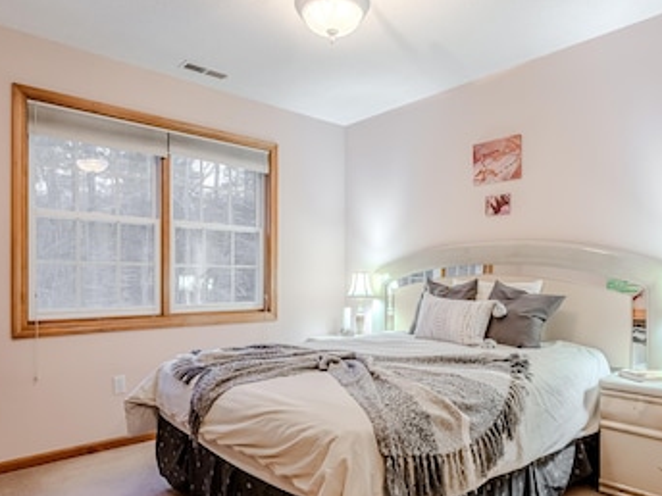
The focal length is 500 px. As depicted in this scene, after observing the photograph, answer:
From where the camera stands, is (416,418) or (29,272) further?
(29,272)

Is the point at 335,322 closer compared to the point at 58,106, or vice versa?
the point at 58,106

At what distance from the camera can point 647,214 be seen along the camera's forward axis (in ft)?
9.68

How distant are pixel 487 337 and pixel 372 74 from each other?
208cm

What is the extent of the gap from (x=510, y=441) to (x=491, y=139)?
247 cm

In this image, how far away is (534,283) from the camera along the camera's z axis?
10.7 ft

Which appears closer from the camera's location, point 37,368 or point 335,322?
point 37,368

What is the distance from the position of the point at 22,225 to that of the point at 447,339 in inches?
108

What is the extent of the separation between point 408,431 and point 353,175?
3.54 metres

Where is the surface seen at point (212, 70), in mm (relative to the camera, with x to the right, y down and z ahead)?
(-851, -1271, 3723)

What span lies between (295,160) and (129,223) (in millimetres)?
1589

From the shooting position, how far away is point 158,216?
12.4 feet

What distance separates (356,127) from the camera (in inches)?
193

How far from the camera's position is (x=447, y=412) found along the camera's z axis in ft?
5.81

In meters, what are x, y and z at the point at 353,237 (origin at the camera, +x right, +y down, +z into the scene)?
(0.22, -0.09, 4.86)

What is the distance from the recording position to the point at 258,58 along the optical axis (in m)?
3.53

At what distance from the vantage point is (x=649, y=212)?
2.94m

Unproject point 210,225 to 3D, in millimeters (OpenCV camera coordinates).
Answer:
(-977, -167, 4118)

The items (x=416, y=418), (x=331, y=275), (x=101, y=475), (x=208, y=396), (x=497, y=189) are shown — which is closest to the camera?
(x=416, y=418)

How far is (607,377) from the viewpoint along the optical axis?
263cm

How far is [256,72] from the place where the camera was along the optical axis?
12.3 ft

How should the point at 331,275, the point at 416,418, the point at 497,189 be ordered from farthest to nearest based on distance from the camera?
the point at 331,275 > the point at 497,189 > the point at 416,418

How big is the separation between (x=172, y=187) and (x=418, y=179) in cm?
200
